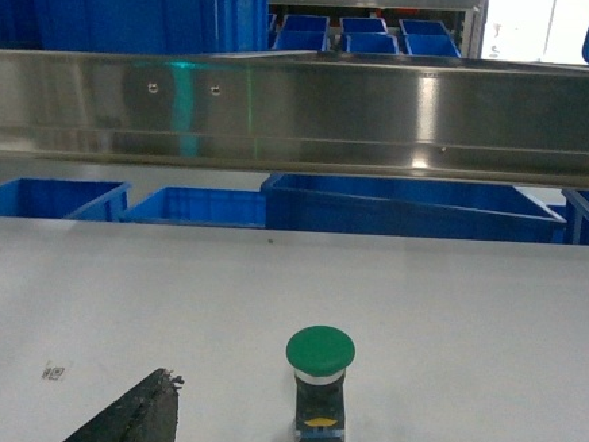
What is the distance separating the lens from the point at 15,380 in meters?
0.390

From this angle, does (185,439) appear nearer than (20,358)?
Yes

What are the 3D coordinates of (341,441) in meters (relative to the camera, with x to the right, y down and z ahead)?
(0.027, 0.130, 0.310)

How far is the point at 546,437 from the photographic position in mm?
325

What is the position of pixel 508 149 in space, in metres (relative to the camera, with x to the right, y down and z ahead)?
(0.194, -0.065, 0.485)

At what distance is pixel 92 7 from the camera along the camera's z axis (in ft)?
3.288

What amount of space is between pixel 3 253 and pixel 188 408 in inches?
11.77

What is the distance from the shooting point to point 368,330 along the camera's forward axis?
1.411 feet

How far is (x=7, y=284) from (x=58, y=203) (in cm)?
118.1

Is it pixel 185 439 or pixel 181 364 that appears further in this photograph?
pixel 181 364

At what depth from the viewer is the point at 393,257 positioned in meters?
0.532

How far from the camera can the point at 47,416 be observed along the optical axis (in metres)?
0.358

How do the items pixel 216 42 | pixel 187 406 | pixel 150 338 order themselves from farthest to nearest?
pixel 216 42
pixel 150 338
pixel 187 406

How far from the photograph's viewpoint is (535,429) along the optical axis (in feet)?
1.086

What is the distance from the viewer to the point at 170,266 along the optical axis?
52.1 centimetres

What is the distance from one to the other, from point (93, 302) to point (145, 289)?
0.137ft

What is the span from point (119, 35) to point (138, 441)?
1.030 metres

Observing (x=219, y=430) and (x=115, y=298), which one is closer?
(x=219, y=430)

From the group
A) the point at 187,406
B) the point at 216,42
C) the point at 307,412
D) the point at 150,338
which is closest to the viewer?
the point at 307,412

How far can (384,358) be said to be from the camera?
1.304ft

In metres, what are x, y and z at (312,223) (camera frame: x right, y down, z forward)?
(0.030, 0.006, 0.863)

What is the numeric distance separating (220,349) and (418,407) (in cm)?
15.3

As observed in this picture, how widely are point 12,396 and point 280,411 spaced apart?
0.180m
